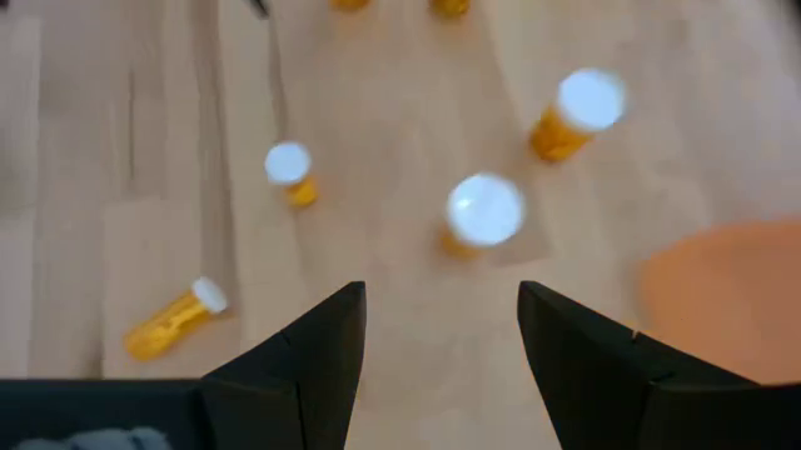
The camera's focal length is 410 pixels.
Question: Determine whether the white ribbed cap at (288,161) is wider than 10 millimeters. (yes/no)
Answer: yes

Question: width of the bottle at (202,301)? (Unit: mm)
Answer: 21 millimeters

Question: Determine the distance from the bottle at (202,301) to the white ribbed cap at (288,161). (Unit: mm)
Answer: 108 millimeters

